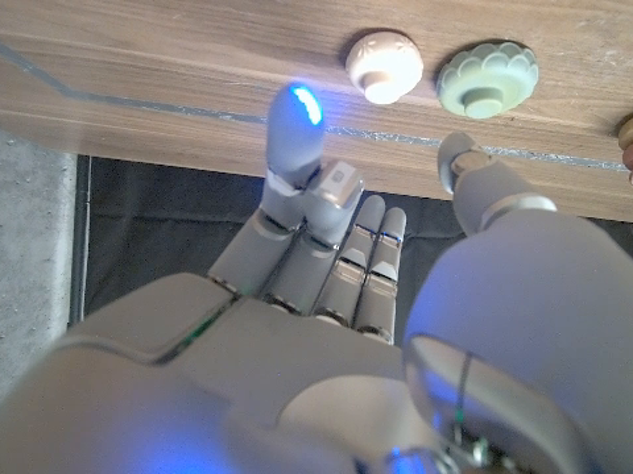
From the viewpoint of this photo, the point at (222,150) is 17.6 inches away.
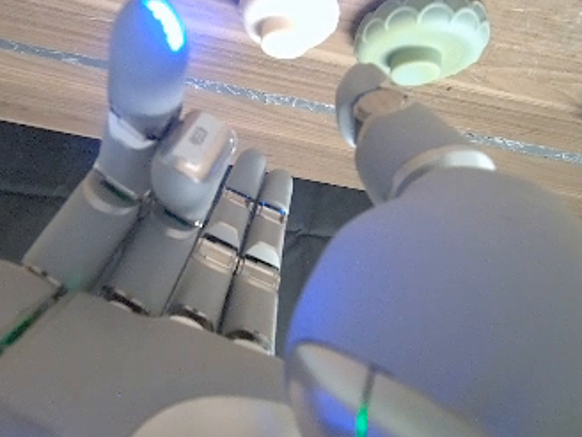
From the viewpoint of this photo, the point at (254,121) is 15.5 inches away.
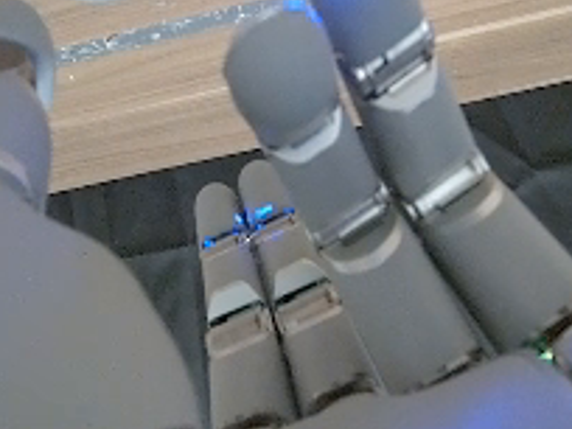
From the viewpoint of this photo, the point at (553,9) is 15.5 inches away.
